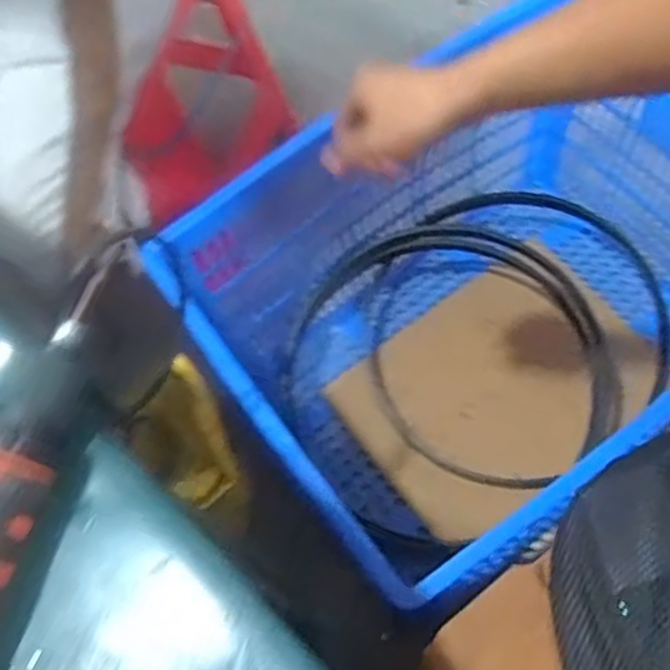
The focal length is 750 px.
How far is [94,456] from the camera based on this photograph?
0.35 metres

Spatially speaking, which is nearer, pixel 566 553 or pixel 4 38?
pixel 566 553

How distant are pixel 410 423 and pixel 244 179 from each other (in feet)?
1.43

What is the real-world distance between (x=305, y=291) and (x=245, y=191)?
9.81 inches

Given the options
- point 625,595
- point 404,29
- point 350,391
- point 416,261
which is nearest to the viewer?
point 625,595

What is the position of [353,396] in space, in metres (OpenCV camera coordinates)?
(0.029, 0.092, 1.134)

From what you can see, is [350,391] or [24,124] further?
[350,391]

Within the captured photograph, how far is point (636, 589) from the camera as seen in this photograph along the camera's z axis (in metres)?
0.42

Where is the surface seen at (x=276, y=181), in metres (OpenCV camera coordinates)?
(-0.068, -0.182, 0.900)

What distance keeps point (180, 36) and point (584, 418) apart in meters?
0.92

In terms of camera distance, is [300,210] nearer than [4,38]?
No

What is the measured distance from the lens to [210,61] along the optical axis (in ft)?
4.39

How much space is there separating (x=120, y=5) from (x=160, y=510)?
2.065ft

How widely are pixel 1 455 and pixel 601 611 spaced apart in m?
0.34

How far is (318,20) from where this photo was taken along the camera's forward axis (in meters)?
1.58

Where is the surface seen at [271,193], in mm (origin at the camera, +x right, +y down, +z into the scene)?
(-75, -171, 911)

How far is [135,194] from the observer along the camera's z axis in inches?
43.36

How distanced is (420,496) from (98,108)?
0.66 meters

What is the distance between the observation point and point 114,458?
1.162ft

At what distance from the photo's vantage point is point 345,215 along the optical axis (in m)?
1.11

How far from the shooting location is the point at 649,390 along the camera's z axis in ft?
3.72

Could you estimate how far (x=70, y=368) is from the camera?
0.35 meters

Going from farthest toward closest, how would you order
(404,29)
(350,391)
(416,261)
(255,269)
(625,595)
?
(404,29) > (416,261) > (350,391) > (255,269) > (625,595)
